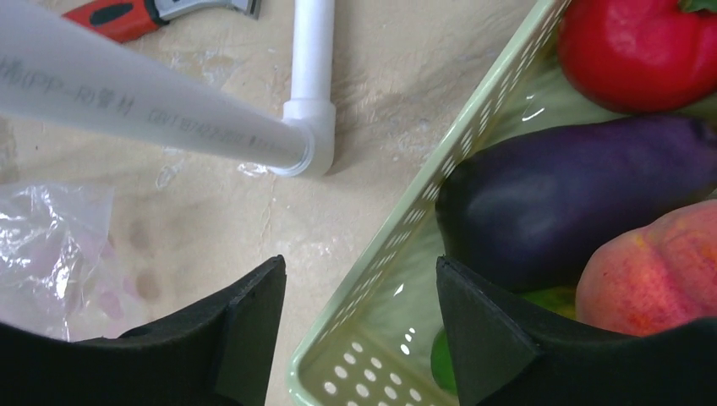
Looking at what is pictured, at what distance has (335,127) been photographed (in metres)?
0.250

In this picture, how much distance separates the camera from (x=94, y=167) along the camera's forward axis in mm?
300

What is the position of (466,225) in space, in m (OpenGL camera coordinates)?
(0.048, -0.008, -0.175)

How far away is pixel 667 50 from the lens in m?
0.154

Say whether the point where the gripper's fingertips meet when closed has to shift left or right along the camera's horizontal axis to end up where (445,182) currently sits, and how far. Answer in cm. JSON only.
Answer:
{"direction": "right", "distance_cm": 4.3}

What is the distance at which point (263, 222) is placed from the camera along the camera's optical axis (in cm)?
26.4

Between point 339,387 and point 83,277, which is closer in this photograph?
point 339,387

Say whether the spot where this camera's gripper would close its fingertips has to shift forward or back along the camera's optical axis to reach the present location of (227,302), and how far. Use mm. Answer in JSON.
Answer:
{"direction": "back", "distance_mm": 51}

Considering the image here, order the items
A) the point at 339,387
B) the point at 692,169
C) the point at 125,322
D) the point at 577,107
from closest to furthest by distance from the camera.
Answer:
the point at 692,169
the point at 339,387
the point at 577,107
the point at 125,322

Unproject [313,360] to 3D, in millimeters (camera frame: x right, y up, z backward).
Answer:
(-27, -78, -186)

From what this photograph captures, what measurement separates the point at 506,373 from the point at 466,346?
0.105 ft

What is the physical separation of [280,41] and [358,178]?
0.372 ft

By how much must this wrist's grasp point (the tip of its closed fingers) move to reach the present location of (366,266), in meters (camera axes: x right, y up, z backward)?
(0.002, 0.001, -0.013)

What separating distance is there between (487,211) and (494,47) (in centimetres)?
11.8

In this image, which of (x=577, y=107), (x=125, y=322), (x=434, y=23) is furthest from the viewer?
(x=125, y=322)

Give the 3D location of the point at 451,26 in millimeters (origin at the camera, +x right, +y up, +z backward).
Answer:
(54, 115, -231)

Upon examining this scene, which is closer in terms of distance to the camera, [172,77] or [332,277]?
[172,77]

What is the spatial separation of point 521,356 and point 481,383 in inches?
1.19

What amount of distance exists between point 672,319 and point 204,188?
27.5 centimetres

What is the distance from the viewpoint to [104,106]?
0.091 m

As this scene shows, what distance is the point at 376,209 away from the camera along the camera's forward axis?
24.4cm

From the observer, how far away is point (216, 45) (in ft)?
0.890

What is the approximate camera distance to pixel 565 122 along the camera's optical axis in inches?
8.48

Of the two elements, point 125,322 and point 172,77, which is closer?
point 172,77

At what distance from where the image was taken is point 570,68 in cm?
18.3

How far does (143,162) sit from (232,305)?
24.8 centimetres

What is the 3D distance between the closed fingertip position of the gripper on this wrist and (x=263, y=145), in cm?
7.0
